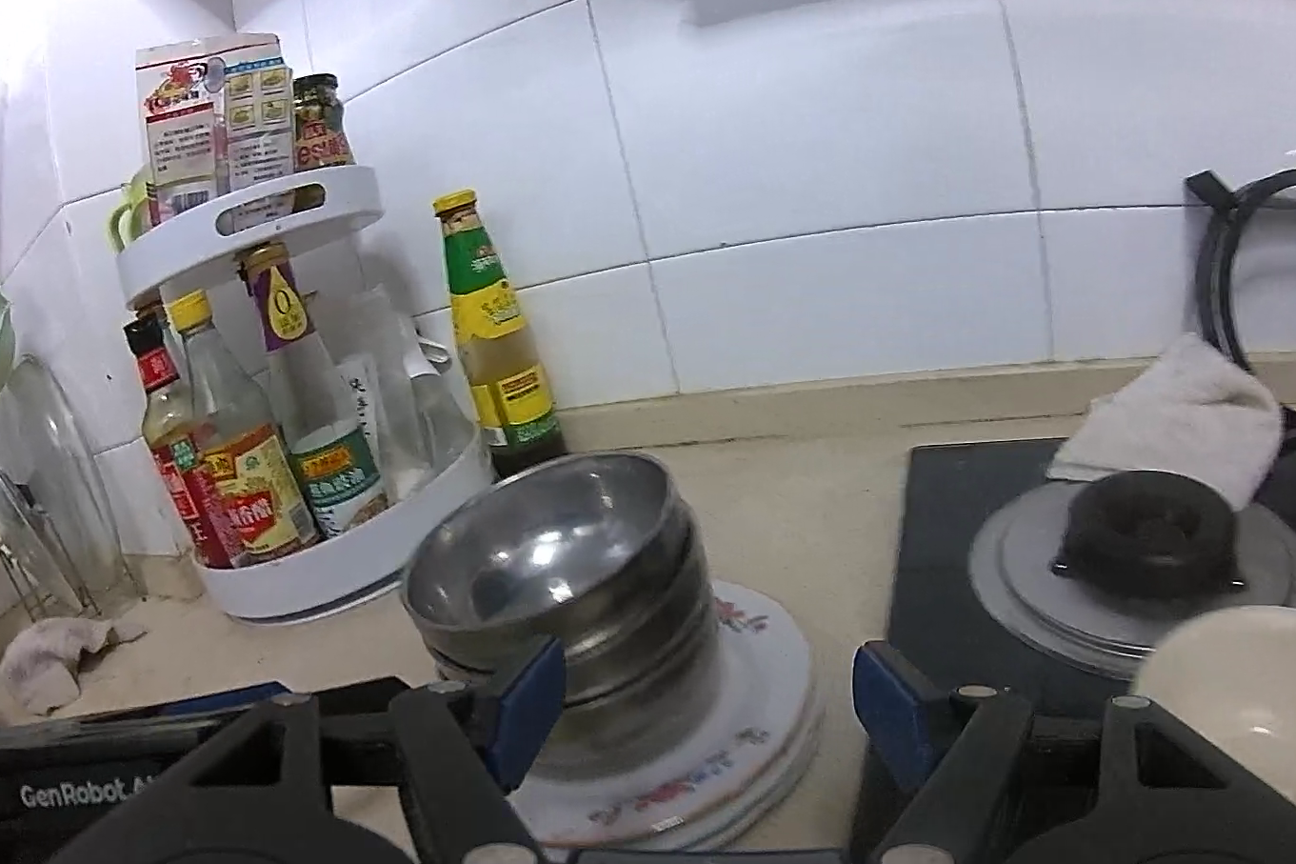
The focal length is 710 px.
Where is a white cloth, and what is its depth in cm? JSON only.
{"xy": [1177, 418], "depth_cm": 41.5}
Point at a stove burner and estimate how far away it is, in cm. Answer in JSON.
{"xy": [1148, 561], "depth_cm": 29.2}
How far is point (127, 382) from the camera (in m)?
0.50
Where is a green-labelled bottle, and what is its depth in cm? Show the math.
Location: (496, 342)
Opposite edges: (456, 341), (527, 320)
Size in pixels = sqrt((527 - 456)**2 + (341 - 320)**2) = 74 px
True size ~ 6.4 cm
Distance = focal length * true size / size in pixels = 710 * 6.4 / 74 = 61.4 cm
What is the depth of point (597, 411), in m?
0.66
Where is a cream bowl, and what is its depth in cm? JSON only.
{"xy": [1282, 713], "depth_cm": 18.9}
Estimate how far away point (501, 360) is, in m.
0.59
